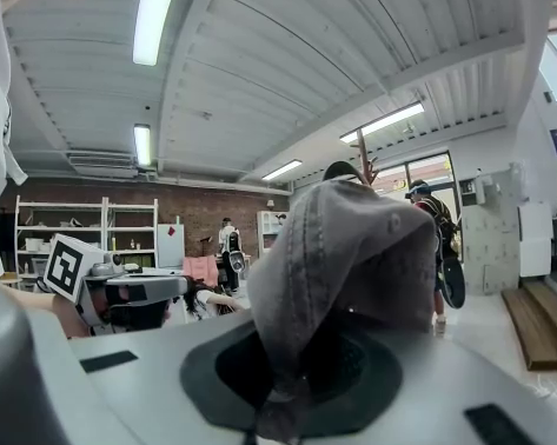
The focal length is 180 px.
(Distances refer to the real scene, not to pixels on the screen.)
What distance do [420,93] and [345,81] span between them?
109.5 cm

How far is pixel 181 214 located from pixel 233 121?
269.9 cm

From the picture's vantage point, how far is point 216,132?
106.60 inches

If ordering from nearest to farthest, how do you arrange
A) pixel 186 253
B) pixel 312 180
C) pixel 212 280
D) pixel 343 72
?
pixel 343 72, pixel 212 280, pixel 186 253, pixel 312 180

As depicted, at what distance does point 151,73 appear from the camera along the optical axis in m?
1.346

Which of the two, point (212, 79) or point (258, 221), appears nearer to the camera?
point (212, 79)

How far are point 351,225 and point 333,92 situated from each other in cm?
251.4

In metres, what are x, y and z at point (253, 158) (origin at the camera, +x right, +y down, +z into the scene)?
(-0.566, -1.429, 3.825)

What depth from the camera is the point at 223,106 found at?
2093mm

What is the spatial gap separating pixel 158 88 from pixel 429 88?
3.377m

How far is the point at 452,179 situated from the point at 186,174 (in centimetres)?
590.1

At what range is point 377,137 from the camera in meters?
2.874

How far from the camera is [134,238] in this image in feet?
10.599

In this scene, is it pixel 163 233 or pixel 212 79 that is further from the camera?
pixel 163 233

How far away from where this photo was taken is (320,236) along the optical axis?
0.080 meters

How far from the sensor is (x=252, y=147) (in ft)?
10.903

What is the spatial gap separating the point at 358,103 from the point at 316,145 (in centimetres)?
152.8

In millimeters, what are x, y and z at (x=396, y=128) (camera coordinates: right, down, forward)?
(2078, -1671, 2535)

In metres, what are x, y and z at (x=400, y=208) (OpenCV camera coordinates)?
(0.061, -0.006, 0.076)

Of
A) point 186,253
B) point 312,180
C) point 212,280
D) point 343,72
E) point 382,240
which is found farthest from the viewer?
point 312,180

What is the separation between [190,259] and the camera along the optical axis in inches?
135.32

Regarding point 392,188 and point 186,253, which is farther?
point 186,253

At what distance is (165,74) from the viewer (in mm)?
1389
